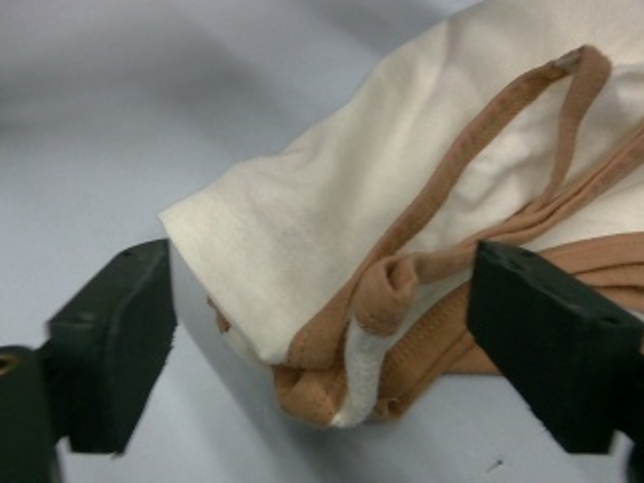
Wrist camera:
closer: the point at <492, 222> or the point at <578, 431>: The point at <578, 431>
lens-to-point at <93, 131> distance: 18.9 centimetres
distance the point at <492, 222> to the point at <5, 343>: 17.5 centimetres
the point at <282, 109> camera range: 19.3 centimetres
